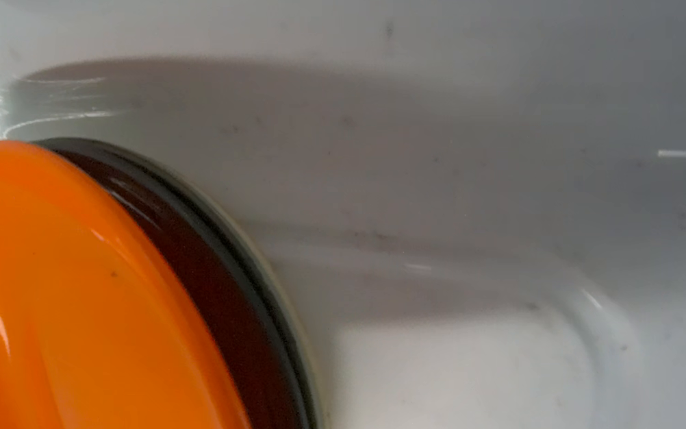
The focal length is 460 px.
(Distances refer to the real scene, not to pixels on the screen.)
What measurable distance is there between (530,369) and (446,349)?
0.71 inches

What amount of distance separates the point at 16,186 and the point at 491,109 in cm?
11.8

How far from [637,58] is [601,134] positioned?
0.013 metres

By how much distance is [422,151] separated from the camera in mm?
112

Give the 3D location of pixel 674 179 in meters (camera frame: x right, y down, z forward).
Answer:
(0.060, -0.005, 0.099)

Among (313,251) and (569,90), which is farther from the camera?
(313,251)

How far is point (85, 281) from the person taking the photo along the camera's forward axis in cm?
11.9

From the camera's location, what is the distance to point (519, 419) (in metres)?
0.110

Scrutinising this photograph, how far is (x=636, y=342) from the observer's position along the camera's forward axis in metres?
0.102

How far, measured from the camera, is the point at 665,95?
98mm

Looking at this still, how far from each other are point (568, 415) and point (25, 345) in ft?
0.504

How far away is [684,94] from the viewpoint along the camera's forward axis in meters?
0.098

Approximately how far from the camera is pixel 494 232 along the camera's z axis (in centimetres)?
11.0

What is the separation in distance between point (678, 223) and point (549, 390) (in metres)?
0.039

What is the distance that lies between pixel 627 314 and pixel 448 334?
0.035m

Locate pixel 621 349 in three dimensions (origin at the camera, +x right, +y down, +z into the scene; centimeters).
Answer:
(5.6, 2.7, 10.3)

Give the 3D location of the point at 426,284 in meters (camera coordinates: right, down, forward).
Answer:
(0.019, 0.016, 0.115)

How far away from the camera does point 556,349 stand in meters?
0.107

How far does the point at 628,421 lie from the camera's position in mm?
104
